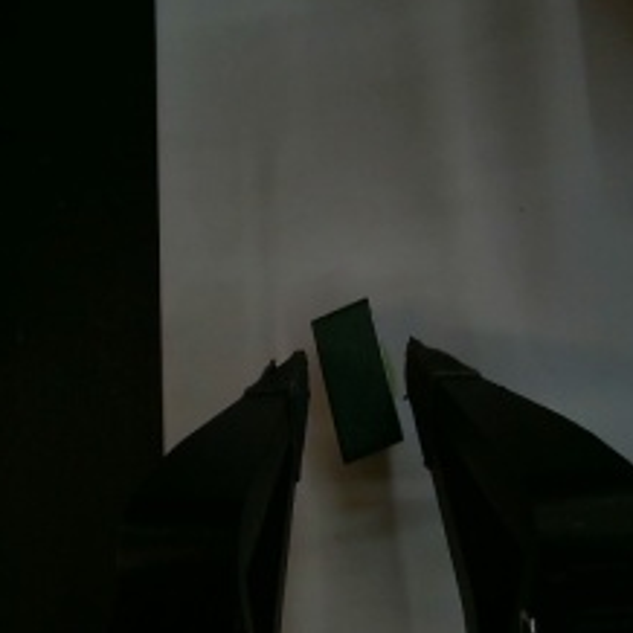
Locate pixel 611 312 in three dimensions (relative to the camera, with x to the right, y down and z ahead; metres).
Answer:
(0.115, -0.001, 0.171)

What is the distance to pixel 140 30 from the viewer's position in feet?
0.692

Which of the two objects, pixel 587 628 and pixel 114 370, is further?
pixel 114 370

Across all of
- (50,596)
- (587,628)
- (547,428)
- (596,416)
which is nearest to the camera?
(587,628)

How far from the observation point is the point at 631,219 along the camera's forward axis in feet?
0.571

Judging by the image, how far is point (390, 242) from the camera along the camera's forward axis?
18.5cm

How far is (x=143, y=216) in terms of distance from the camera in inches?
7.91

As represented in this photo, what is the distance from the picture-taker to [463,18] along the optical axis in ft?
0.629

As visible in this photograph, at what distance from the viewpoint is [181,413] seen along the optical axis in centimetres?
18.9

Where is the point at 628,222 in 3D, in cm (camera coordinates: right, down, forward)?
(12.4, -2.8, 17.4)

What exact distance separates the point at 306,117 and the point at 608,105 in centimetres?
12.5

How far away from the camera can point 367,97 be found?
0.635ft

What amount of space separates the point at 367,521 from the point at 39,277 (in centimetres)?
16.3

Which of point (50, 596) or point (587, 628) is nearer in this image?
point (587, 628)

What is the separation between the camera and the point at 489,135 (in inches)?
7.28

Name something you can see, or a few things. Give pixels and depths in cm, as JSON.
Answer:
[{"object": "white board", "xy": [515, 210], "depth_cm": 18.0}]

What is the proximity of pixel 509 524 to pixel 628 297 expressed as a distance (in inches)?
5.16

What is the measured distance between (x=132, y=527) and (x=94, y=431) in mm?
138
